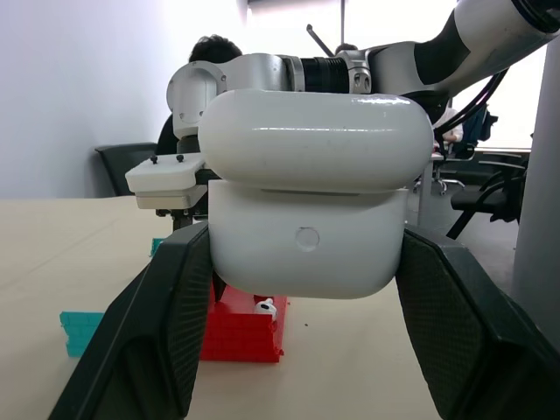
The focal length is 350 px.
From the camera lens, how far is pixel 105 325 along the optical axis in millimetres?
62

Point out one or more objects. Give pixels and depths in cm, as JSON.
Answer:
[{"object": "case", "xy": [306, 236], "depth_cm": 8.3}]

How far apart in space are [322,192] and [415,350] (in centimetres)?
4.4

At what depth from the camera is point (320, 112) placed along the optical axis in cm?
7.4

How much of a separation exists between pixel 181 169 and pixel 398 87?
198mm

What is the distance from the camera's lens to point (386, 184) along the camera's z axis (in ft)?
0.252

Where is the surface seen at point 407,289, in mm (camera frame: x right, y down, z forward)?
(32, 19, 88)

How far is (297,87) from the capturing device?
279mm

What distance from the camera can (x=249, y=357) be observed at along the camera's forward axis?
0.710 ft

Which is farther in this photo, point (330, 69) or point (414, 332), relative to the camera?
point (330, 69)

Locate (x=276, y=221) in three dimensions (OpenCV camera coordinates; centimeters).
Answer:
(-0.1, 0.2, 8.4)

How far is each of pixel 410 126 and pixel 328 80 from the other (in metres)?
0.229

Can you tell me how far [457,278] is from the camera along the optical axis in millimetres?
65

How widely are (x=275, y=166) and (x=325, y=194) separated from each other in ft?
0.051

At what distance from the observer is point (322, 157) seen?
0.073m

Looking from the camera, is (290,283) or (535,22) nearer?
(290,283)

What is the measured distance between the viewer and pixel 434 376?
7.2 centimetres

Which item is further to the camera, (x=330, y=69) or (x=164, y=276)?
(x=330, y=69)
